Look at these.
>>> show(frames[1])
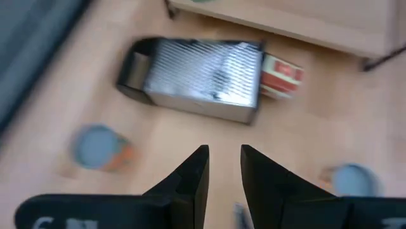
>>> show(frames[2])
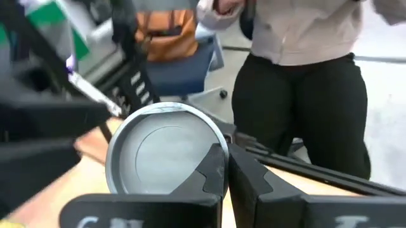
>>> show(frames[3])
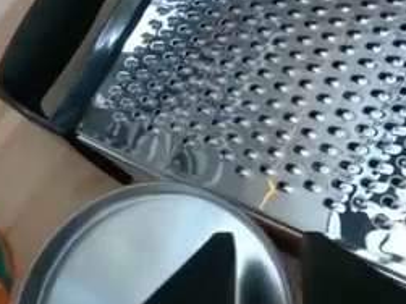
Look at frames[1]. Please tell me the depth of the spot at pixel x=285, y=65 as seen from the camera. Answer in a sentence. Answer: The camera is 31.0 cm from the spot at pixel x=285, y=65.
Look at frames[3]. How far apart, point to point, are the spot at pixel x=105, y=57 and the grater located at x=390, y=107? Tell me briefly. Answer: Roughly 10.7 cm in a straight line.
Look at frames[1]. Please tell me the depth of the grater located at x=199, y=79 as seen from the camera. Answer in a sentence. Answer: The camera is 30.7 cm from the grater located at x=199, y=79.
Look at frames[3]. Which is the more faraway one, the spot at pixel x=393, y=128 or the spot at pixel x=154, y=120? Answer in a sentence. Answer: It would be the spot at pixel x=154, y=120.
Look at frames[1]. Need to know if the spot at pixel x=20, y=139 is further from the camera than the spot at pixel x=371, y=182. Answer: Yes
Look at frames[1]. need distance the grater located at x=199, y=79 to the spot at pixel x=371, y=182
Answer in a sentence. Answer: It's about 28.1 cm.
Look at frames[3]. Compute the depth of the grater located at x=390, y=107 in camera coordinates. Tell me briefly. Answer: About 15.4 cm from the camera.
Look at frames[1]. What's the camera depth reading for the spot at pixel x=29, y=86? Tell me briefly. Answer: 37.0 cm.
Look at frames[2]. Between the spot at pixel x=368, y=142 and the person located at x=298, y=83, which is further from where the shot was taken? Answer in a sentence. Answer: I think the spot at pixel x=368, y=142.
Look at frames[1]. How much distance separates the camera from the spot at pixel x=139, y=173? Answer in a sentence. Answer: The depth is 32.4 cm.
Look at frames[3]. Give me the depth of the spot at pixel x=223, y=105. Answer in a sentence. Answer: The camera is 17.6 cm from the spot at pixel x=223, y=105.
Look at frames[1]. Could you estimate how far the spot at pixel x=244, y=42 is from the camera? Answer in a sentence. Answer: Its depth is about 32.2 cm.
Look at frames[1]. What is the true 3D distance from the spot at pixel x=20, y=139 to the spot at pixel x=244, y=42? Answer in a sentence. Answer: They're about 40.9 cm apart.
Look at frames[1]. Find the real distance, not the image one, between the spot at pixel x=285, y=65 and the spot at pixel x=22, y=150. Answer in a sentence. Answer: They're about 45.0 cm apart.
